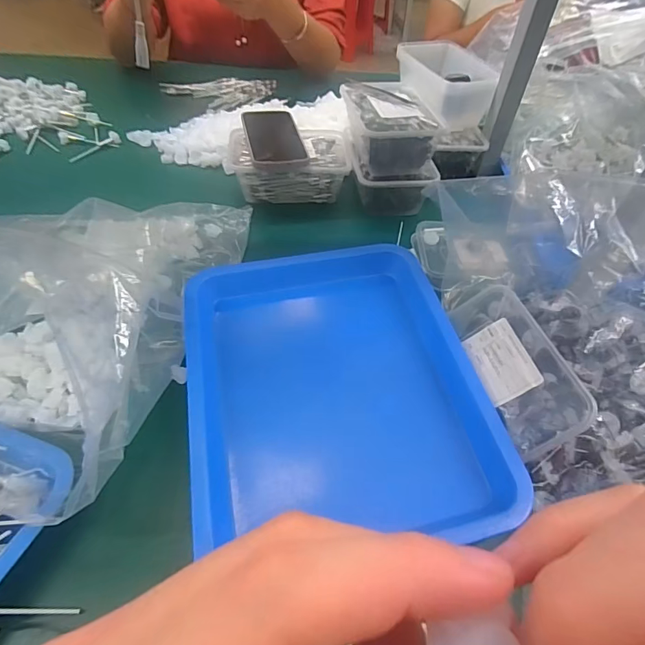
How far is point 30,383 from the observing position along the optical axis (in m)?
0.390

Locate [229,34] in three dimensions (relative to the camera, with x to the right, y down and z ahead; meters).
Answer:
(-0.191, -0.601, 0.914)

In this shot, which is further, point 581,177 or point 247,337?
point 581,177

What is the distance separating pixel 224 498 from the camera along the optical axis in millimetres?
324

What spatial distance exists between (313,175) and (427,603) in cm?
58.6

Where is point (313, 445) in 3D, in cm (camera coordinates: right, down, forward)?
(-0.8, 13.2, 42.6)

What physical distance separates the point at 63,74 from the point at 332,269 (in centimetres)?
71.8

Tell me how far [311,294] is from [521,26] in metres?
0.463

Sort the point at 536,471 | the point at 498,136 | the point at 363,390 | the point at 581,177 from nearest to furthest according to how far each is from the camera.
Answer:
the point at 536,471, the point at 363,390, the point at 581,177, the point at 498,136

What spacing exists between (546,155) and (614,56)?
0.627 ft

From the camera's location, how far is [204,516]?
302 millimetres

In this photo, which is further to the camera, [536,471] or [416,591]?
[536,471]

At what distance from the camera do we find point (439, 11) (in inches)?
43.55

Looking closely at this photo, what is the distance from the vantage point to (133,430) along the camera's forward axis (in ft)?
1.158

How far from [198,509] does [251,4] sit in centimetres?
74.3

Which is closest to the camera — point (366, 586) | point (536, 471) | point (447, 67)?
point (366, 586)

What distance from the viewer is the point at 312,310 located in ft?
1.611

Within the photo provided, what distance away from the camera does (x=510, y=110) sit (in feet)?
2.045

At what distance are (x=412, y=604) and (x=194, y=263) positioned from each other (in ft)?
1.626

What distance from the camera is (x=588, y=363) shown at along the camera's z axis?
377mm

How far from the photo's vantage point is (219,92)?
0.860m

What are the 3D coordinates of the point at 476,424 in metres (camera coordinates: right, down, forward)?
(0.141, 0.094, 0.359)

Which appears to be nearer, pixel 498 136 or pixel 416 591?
pixel 416 591
